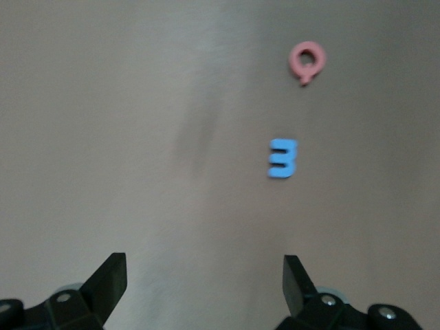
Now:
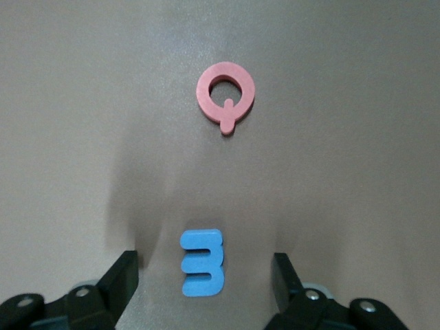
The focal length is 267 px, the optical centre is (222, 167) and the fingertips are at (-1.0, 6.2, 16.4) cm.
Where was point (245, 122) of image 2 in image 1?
[315, 79]
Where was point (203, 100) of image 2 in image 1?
[292, 62]
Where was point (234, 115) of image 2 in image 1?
[310, 73]
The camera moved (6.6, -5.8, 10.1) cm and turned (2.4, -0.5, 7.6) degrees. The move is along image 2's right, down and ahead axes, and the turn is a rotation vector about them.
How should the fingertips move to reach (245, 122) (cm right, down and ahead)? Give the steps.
Same point in image 1: (315, 79)
Lens distortion: small
With the camera's turn undone = (315, 79) rotated by (-2.4, 0.5, -7.6) degrees = (305, 79)
Disparity in x = 305 − 245 = 60 px
Pixels from centre = 305 − 222 = 83 px
Depth = (focal length × move right − pixels from centre × move ahead) / disparity = (267 × 6.6 − 83 × 10.1) / 60 = (1762.2 − 838.3) / 60 = 923.9 / 60 = 15.4 cm
Right of the camera = (x − centre x) × depth / focal length = (245 − 222) × 15.4 / 267 = 1.3 cm
Down from the camera = (y − centre y) × depth / focal length = (122 − 167) × 15.4 / 267 = -2.6 cm
From the fingertips = (right, down, depth) − fingertips = (1.3, -2.6, 15.4) − (-1.0, 6.2, 16.4) = (2.3, -8.8, -1.0) cm
Between the fingers? no
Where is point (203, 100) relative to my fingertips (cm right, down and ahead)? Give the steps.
Same point in image 1: (292, 62)
Lens distortion: small
With the camera's turn undone = (292, 62) rotated by (-2.4, 0.5, -7.6) degrees = (280, 66)
Disparity in x = 280 − 203 = 77 px
Pixels from centre = 280 − 222 = 58 px
Depth = (focal length × move right − pixels from centre × move ahead) / disparity = (267 × 6.6 − 58 × 10.1) / 77 = (1762.2 − 585.8) / 77 = 1176.4 / 77 = 15.3 cm
Right of the camera = (x − centre x) × depth / focal length = (203 − 222) × 15.3 / 267 = -1.1 cm
Down from the camera = (y − centre y) × depth / focal length = (100 − 167) × 15.3 / 267 = -3.8 cm
From the fingertips = (right, down, depth) − fingertips = (-1.1, -3.8, 15.3) − (-1.0, 6.2, 16.4) = (-0.1, -10.0, -1.1) cm
Between the fingers? no
